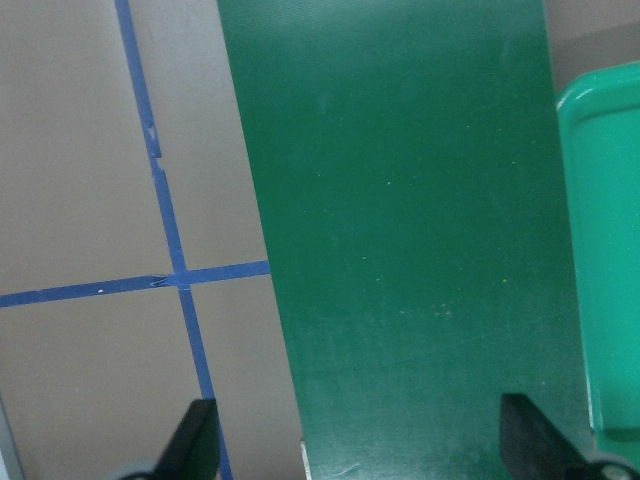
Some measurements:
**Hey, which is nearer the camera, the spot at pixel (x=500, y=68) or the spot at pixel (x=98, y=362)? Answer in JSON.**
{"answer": "spot at pixel (x=500, y=68)"}

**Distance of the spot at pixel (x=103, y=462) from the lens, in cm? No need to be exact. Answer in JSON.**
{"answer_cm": 38}

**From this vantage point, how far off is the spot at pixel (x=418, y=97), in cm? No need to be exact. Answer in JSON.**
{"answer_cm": 22}

